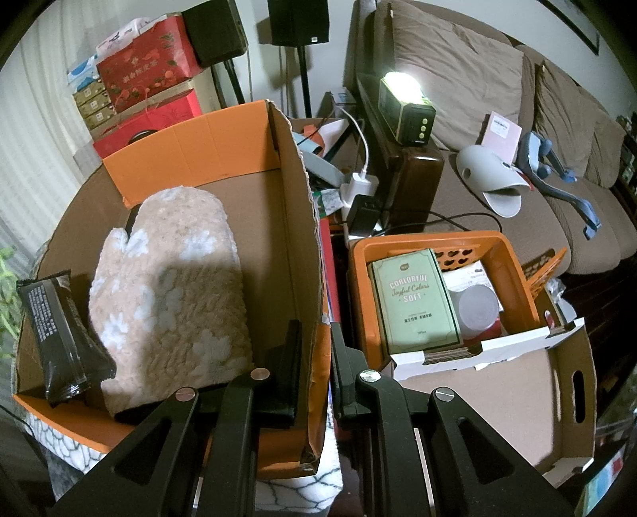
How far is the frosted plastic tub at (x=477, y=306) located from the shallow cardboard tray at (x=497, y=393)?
10.0 cm.
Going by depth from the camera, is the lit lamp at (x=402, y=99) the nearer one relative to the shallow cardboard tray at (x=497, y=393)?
Nope.
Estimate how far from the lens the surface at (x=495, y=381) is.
18.0 cm.
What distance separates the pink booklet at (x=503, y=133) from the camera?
49.2 cm.
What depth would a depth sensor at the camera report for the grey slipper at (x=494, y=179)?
42.8 cm.
